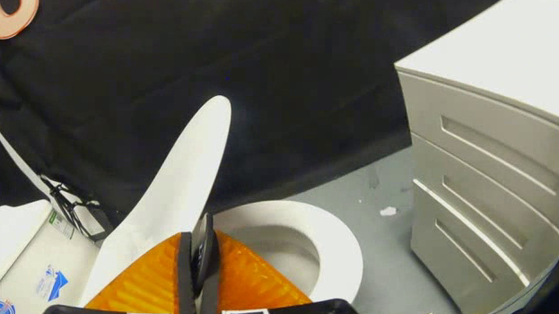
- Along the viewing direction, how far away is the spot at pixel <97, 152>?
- 108.5 cm
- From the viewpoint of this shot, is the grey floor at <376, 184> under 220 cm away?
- yes
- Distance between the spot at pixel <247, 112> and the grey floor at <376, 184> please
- 57.6 cm
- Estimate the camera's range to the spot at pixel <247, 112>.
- 107.7 cm
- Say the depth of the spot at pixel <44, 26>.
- 69.7 cm
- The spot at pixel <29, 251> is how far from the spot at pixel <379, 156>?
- 128.7 cm
